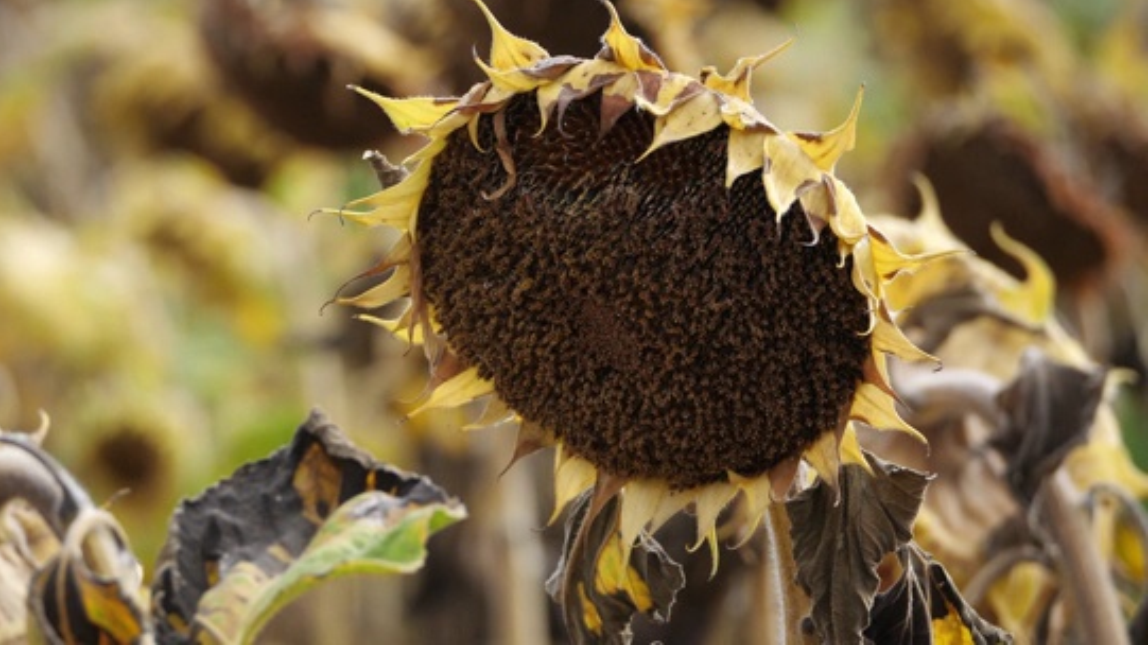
Question: Depth-wise, which is further back, the surface at 798,353 or the brown withered leaf at pixel 1045,419?
Answer: the brown withered leaf at pixel 1045,419

Question: Based on this photo, what's the distance between the brown withered leaf at pixel 1045,419 and the surface at 648,11 in cm?
Answer: 44.3 cm

Question: How far back from the surface at 813,274 is the surface at 964,293 along the optical axis in cm?
Answer: 31.9 cm

Question: Would you say the surface at 648,11 lies more than 310 cm from where the camera is? (yes/no)
Answer: no

Question: The surface at 798,353 is how far from the surface at 964,293 in cm?
Answer: 33.1 cm

